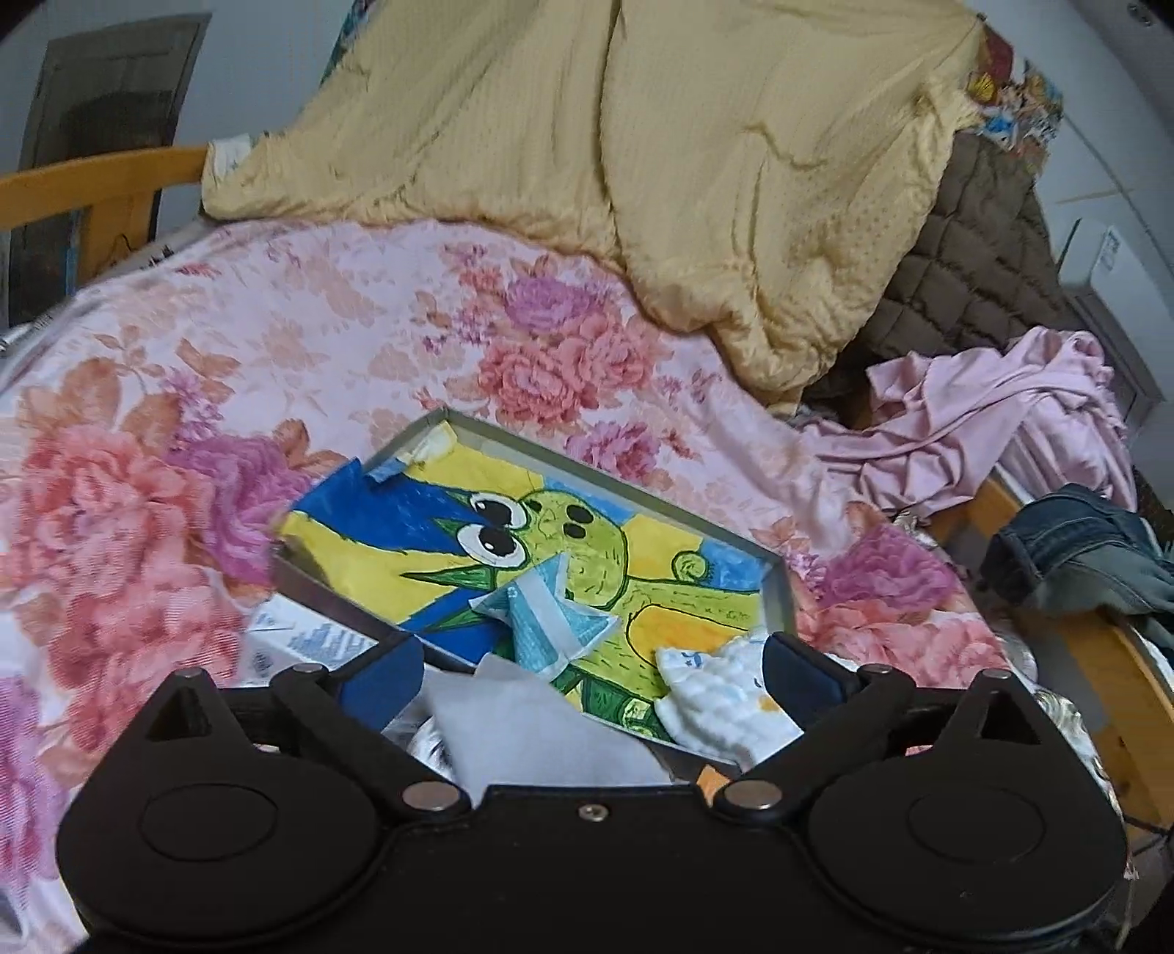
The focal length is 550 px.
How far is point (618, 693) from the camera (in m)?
0.347
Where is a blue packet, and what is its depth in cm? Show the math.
Location: (547, 624)
Opposite edges: (516, 577), (580, 658)
Size in pixels = √((580 - 516)² + (658 - 577)²) = 103 px
Actual size ≈ 6.1 cm
Depth = focal length × actual size / size in pixels = 550 × 6.1 / 103 = 32.6 cm
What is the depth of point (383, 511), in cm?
39.5
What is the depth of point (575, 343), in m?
0.692
